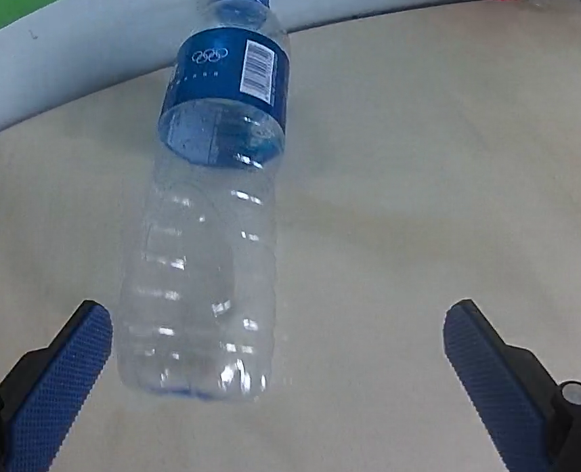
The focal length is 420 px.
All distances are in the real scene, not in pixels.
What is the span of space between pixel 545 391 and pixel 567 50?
0.732ft

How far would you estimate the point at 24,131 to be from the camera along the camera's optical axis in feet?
0.839

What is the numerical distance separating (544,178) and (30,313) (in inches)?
11.26

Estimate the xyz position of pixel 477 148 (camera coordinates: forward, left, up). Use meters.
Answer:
(0.188, -0.093, 0.041)

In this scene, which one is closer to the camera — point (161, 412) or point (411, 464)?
point (411, 464)

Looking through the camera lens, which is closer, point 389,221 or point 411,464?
point 411,464

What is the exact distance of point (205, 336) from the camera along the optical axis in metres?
0.184

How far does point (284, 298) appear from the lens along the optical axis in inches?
7.20

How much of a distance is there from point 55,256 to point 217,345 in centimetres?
11.3

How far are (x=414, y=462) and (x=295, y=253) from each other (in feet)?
0.353

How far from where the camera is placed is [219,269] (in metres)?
0.193

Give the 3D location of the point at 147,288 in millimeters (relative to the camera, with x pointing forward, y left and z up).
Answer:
(197, 70, -27)

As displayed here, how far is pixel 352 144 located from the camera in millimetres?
201

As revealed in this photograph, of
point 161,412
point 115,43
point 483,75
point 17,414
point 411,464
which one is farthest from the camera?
point 115,43

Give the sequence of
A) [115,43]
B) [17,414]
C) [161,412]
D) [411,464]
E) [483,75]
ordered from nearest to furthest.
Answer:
[17,414], [411,464], [161,412], [483,75], [115,43]

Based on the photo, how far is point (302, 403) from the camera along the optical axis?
0.546 ft

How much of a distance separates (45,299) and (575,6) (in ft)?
1.272

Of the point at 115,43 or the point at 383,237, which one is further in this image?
the point at 115,43

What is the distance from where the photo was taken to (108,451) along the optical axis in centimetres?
17.2

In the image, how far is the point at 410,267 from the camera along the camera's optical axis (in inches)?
6.96

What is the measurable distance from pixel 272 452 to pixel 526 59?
24.4cm

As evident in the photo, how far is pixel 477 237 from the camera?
0.175 metres

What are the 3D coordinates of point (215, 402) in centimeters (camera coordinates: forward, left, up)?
(17.3, 3.2, -7.5)
